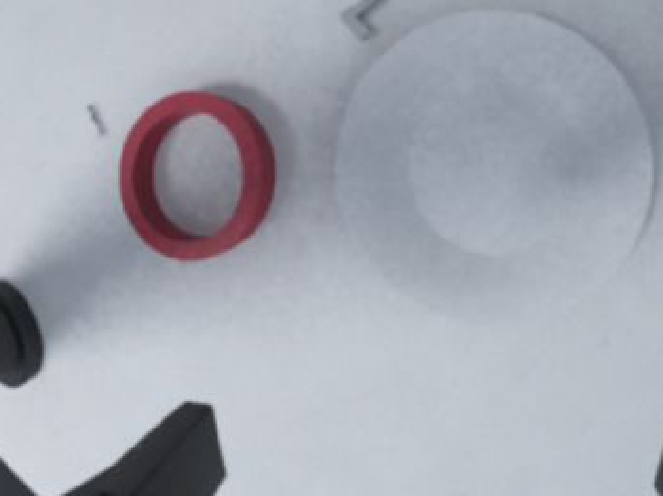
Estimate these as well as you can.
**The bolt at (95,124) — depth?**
0.305 meters

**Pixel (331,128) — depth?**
0.274 meters

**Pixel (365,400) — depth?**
0.298 meters

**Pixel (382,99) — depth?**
0.250 meters

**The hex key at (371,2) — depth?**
0.249 meters

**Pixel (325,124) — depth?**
0.274 meters

